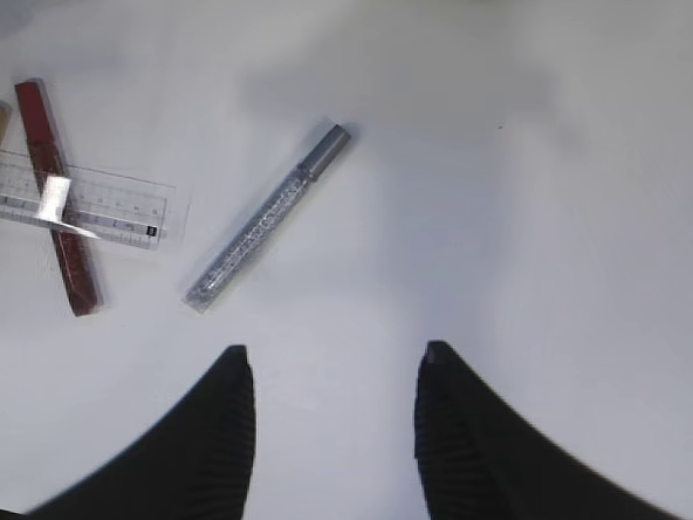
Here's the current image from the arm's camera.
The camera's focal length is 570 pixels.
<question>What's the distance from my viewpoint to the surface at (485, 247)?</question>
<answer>323 mm</answer>
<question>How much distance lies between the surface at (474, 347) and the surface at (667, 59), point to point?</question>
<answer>188 mm</answer>
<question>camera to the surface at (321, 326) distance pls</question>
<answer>328 mm</answer>
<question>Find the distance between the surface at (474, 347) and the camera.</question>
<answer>329 mm</answer>
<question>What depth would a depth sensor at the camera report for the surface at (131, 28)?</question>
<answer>311 mm</answer>
